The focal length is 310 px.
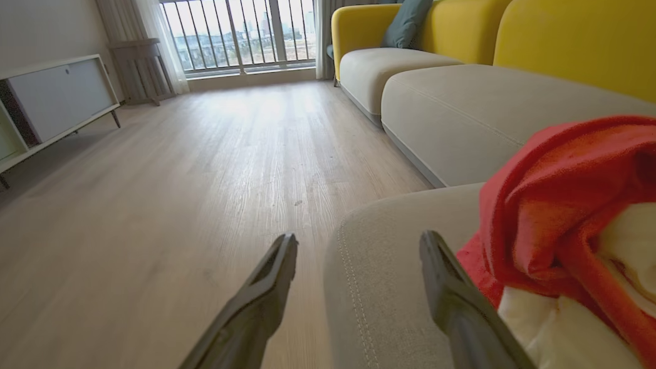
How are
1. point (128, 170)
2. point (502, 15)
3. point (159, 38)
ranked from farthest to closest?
point (159, 38) > point (128, 170) > point (502, 15)

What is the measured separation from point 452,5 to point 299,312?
1924mm

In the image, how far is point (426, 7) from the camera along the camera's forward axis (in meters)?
2.117

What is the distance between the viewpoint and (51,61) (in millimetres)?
2225

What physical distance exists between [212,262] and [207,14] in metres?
3.225

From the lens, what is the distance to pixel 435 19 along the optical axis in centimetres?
199.1

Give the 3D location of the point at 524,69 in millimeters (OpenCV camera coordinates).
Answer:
(860, -505, 1286)

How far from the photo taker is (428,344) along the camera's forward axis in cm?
24.2

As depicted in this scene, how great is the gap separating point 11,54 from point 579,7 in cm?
290.1

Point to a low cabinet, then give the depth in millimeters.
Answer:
[25, 110], 1551 millimeters

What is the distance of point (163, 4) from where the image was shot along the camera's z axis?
3.204 meters

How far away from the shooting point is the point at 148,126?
2.364 metres

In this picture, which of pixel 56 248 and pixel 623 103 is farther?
pixel 56 248

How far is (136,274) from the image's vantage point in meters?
0.932

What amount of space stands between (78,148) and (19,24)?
2.736 feet

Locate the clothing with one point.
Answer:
[613,216]

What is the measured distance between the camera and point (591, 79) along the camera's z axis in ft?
3.143

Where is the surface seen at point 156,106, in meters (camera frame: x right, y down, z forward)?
(-1.568, -0.712, 2.978)

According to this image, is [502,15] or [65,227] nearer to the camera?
[65,227]
